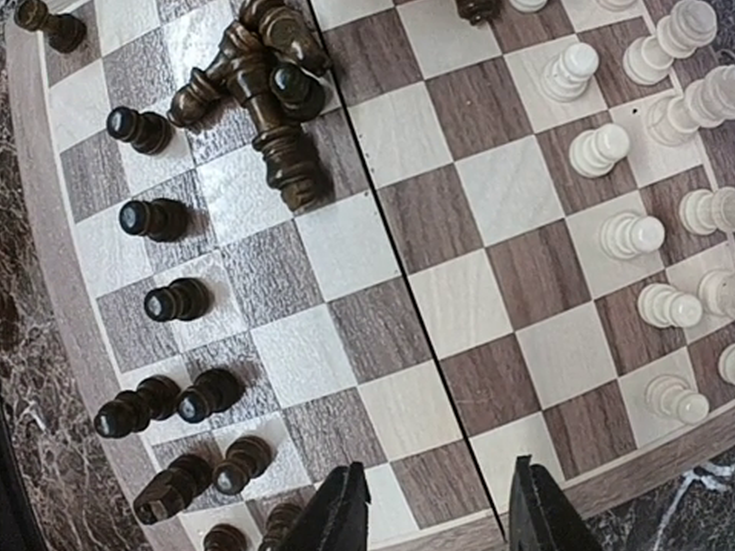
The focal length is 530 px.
forward fingertip travel left to the chessboard @ (431,327) ... 3.2in
the chessboard @ (431,327) left/right from fingers ... 0.1in left
TCP approach distance the dark pawn @ (129,413) ... 1.5in
the dark pawn @ (129,413) left or right of hand ... Left
